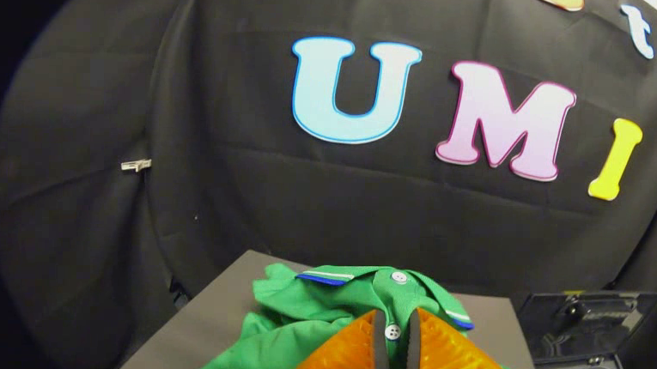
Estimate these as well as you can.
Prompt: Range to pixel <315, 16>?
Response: 61.2 cm

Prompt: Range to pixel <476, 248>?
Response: 69.4 cm

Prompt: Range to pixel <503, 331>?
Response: 22.8 cm

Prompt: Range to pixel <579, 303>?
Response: 25.4 cm

